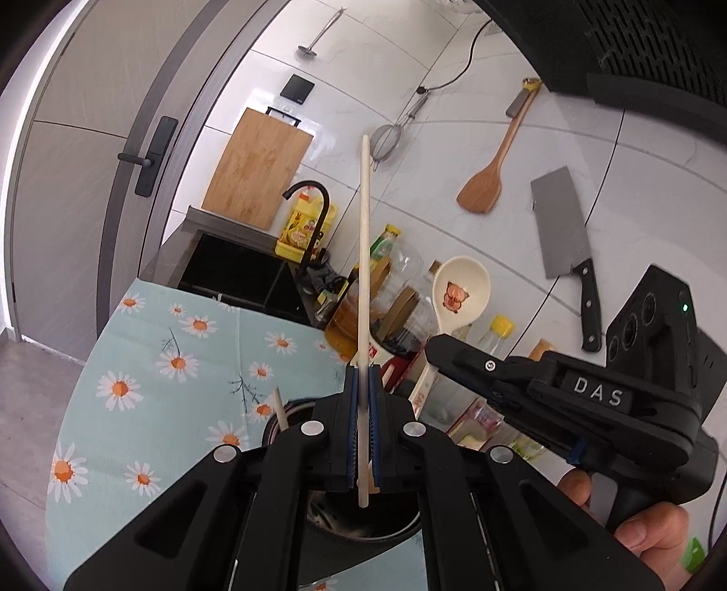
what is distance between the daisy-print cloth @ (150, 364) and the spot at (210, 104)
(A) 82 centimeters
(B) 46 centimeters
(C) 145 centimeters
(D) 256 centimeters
(A) 82 centimeters
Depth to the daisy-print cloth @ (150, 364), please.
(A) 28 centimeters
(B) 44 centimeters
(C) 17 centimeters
(A) 28 centimeters
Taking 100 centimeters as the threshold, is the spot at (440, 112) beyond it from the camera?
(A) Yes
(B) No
(B) No
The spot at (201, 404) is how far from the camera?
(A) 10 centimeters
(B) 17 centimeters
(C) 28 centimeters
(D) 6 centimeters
(C) 28 centimeters
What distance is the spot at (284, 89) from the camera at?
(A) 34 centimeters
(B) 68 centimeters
(B) 68 centimeters
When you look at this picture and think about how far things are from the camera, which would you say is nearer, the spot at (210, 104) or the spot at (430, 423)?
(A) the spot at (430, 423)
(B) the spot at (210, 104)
(A) the spot at (430, 423)
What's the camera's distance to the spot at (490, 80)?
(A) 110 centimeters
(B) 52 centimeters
(B) 52 centimeters
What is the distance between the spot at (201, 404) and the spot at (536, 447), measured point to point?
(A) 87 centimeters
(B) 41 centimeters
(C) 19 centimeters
(B) 41 centimeters
